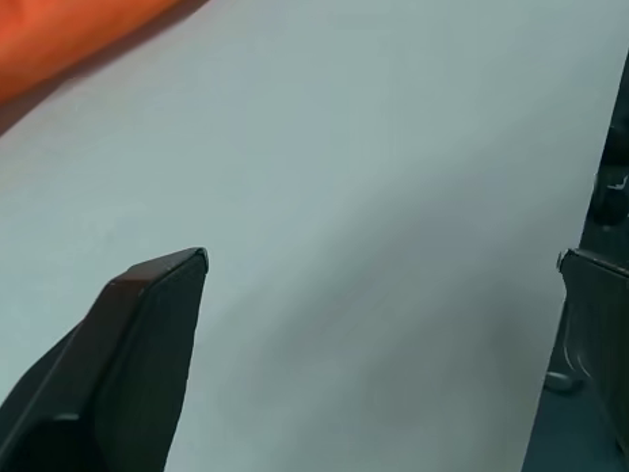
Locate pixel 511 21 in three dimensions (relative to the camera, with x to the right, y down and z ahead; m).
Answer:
(0.065, -0.071, 0.175)

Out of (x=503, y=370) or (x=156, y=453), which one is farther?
(x=503, y=370)

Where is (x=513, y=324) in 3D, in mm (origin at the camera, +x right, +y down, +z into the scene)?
(56, 25, 149)

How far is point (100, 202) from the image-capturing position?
0.179m

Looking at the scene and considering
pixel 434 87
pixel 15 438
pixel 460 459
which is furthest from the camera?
pixel 434 87

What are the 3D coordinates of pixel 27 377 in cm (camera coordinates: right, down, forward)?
(-3.4, 1.7, 6.4)

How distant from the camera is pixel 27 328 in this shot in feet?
0.567

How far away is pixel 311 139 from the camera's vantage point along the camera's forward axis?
0.174 m

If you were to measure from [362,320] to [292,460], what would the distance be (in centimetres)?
4.3

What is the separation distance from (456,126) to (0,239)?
0.155m

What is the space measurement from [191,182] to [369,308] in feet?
0.230

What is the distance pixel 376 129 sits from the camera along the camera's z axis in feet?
0.563

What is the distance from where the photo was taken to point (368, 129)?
6.77 inches

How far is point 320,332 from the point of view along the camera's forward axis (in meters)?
0.157

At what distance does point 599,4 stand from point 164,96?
148mm

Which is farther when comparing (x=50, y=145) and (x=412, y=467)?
(x=50, y=145)

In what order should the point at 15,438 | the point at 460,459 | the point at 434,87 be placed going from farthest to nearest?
the point at 434,87 > the point at 460,459 > the point at 15,438

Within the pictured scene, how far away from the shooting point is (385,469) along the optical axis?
0.473 ft

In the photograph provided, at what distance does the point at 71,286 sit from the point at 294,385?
0.079 metres

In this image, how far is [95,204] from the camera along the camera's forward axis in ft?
0.587

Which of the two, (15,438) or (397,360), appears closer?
(15,438)

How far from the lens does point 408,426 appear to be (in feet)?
0.480
